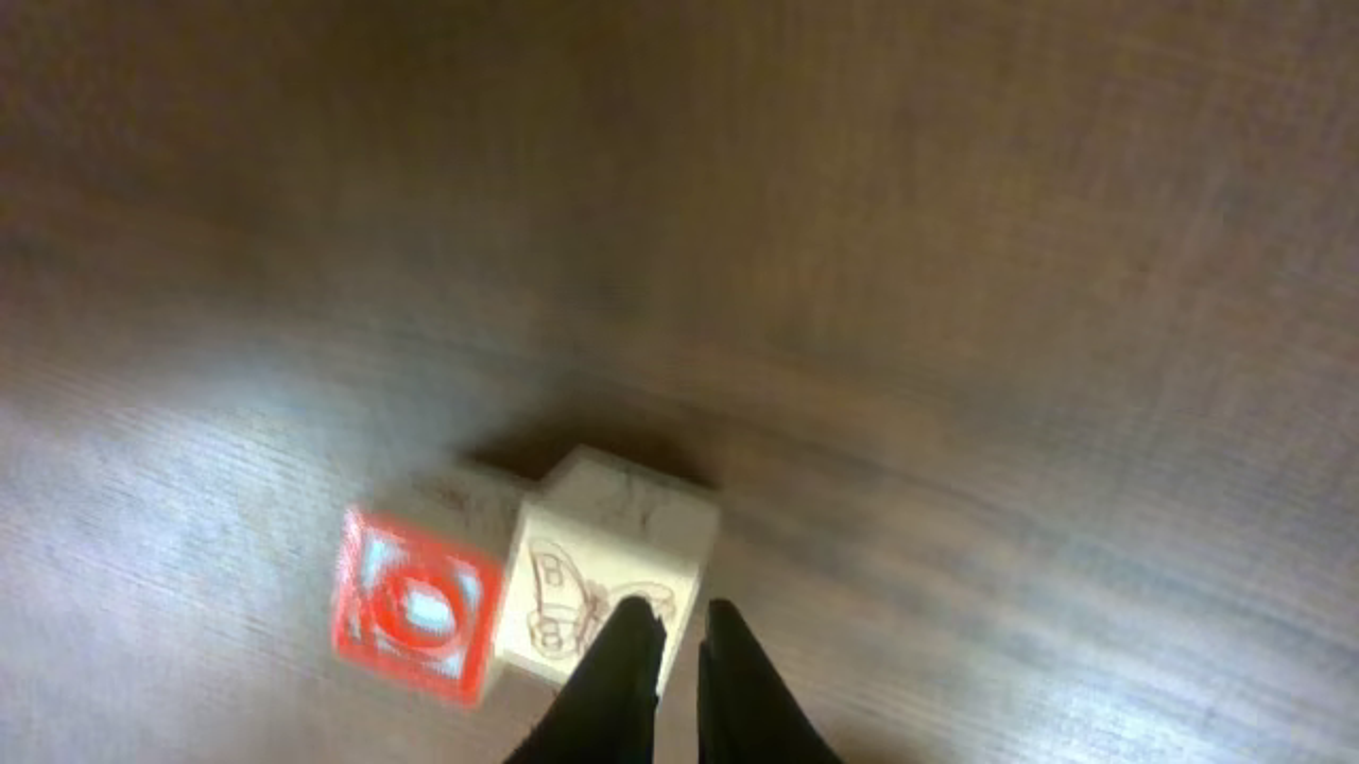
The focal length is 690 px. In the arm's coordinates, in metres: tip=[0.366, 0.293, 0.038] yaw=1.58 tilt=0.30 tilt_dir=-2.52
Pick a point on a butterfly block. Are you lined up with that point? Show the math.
Butterfly block: at (616, 533)
Spot straight below the gripper: (695, 565)
Gap right in the image ~ -0.013 m
Gap up in the image ~ 0.005 m
Image right, in the arm's axes = (cos(yaw), sin(yaw)) = (cos(1.58), sin(1.58)) = (-0.009, 1.000)
Image up, in the arm's axes = (-sin(yaw), cos(yaw)) = (-1.000, -0.009)
Move = gap right * image right + gap up * image up = -0.013 * (-0.009, 1.000) + 0.005 * (-1.000, -0.009) = (-0.005, -0.013) m
New position = tip + move = (0.366, 0.293) + (-0.005, -0.013) = (0.361, 0.280) m
Distance to move = sqrt((-0.005)**2 + (-0.013)**2) = 0.014 m
Lined up (within 0.02 m)? 0.014 < 0.02, so yes
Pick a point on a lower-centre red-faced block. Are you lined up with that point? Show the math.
Lower-centre red-faced block: at (417, 584)
Spot straight below the gripper: (695, 565)
Gap right in the image ~ -0.047 m
Gap up in the image ~ -0.006 m
Image right, in the arm's axes = (cos(yaw), sin(yaw)) = (cos(1.58), sin(1.58)) = (-0.009, 1.000)
Image up, in the arm's axes = (-sin(yaw), cos(yaw)) = (-1.000, -0.009)
Move = gap right * image right + gap up * image up = -0.047 * (-0.009, 1.000) + (-0.006) * (-1.000, -0.009) = (0.006, -0.047) m
New position = tip + move = (0.366, 0.293) + (0.006, -0.047) = (0.372, 0.246) m
Distance to move = sqrt(0.006**2 + (-0.047)**2) = 0.047 m
Lined up (within 0.02 m)? 0.047 >= 0.02, so no
